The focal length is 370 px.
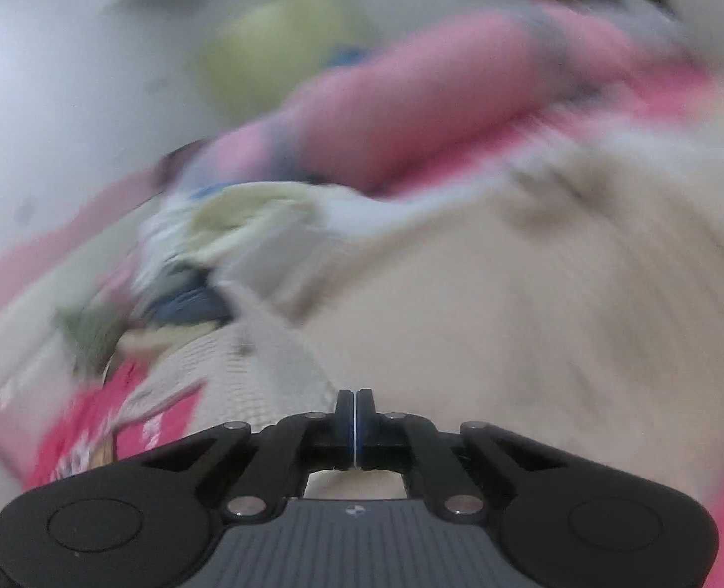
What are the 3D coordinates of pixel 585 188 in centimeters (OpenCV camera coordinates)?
(22.1, -10.7, 31.0)

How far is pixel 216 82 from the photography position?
2092 mm

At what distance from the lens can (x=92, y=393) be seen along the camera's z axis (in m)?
0.815

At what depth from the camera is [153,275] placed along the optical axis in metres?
0.707

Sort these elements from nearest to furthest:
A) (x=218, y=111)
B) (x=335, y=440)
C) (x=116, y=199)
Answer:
(x=335, y=440) → (x=116, y=199) → (x=218, y=111)

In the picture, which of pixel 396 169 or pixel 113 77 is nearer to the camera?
pixel 396 169

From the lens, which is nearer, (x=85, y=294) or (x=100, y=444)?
(x=100, y=444)

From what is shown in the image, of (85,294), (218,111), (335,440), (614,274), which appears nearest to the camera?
(335,440)

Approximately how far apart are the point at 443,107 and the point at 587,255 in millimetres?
529

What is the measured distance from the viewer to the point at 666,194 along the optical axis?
9.76 inches

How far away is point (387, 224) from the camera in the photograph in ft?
1.736

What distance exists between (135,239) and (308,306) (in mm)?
1227

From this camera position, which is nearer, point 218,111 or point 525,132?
point 525,132

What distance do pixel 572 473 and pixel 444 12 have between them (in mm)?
2719

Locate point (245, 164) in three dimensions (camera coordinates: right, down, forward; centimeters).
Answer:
(-26.9, -30.2, 79.7)

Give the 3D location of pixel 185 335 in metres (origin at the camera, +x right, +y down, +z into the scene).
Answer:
(-0.339, 0.078, 0.652)

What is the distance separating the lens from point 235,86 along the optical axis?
208.3 cm

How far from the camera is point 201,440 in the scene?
0.078 m

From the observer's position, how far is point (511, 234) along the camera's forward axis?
331mm

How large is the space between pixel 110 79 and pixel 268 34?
1003 mm

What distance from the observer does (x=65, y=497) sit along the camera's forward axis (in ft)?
0.139

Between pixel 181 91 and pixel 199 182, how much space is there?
164.9 cm

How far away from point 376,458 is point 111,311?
1.122 m
